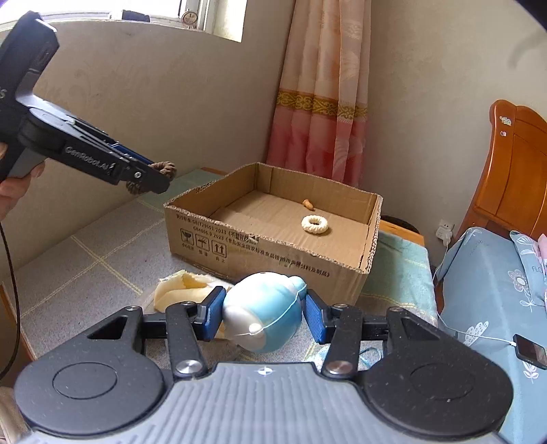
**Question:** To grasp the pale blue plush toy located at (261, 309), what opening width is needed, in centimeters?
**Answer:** approximately 3.8 centimeters

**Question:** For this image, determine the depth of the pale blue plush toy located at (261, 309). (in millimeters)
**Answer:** approximately 111 millimeters

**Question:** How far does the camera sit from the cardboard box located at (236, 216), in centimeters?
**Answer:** approximately 40.6 centimeters

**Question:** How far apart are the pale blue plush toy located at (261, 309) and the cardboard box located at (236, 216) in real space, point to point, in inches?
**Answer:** approximately 12.0 inches

